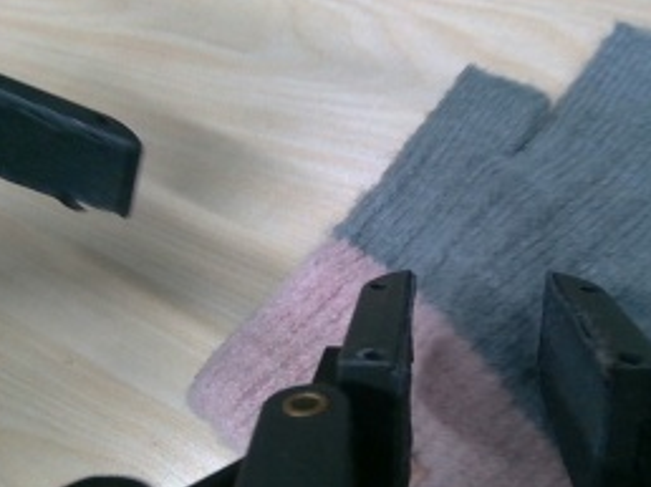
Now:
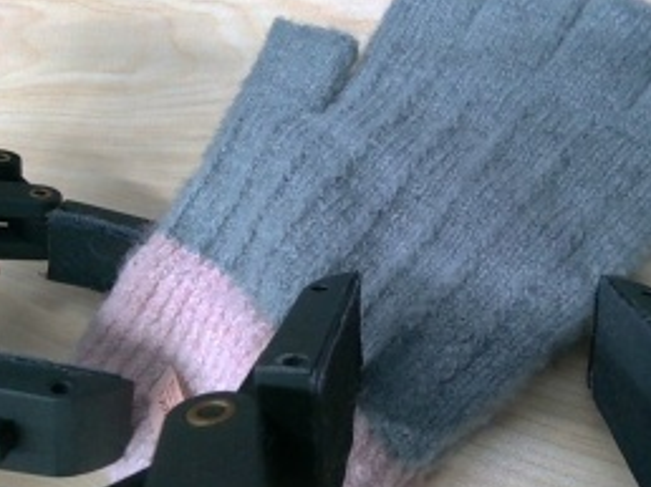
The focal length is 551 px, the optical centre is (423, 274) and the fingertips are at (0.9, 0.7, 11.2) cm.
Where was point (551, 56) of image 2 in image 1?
out of view
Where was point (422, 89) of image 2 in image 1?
[615, 158]
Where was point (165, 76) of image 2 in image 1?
[285, 65]
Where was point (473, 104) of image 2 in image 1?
out of view
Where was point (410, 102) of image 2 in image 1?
[603, 167]
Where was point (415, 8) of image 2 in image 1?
[606, 84]
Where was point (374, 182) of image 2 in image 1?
[568, 232]
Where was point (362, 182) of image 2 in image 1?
[557, 229]
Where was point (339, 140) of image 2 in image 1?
[536, 185]
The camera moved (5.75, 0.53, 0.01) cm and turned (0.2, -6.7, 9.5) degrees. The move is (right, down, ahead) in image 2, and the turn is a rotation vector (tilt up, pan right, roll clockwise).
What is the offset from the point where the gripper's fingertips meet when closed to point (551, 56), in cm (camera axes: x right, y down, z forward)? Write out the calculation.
Same point in image 1: out of view, so can't triangulate
Depth: about 12.8 cm
Right of the camera = (x - centre x) * depth / focal length = (551 - 423) * 12.8 / 551 = 3.0 cm
Down from the camera = (y - centre y) * depth / focal length = (56 - 274) * 12.8 / 551 = -5.1 cm
Offset = (right, down, depth) - fingertips = (3.0, -5.1, 12.8) - (0.9, 0.7, 11.2) = (2.1, -5.8, 1.6) cm
Between the fingers? no
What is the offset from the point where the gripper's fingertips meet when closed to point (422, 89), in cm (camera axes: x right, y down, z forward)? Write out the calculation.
Same point in image 1: (615, 158)
Lens distortion: small
With the camera's turn undone = (615, 158) rotated by (-0.2, 6.7, -9.5) degrees = (667, 118)
Parallax in x = 667 - 422 = 245 px
Pixels from centre = 667 - 423 = 244 px
Depth = (focal length * move right - pixels from centre * move ahead) / parallax = (551 * 5.75 - 244 * 0.01) / 245 = (3168.25 - 2.44) / 245 = 3165.81 / 245 = 12.9 cm
Right of the camera = (x - centre x) * depth / focal length = (422 - 423) * 12.9 / 551 = 0.0 cm
Down from the camera = (y - centre y) * depth / focal length = (89 - 274) * 12.9 / 551 = -4.3 cm
Offset = (right, down, depth) - fingertips = (0.0, -4.3, 12.9) - (0.9, 0.7, 11.2) = (-0.9, -5.0, 1.7) cm
Between the fingers? no
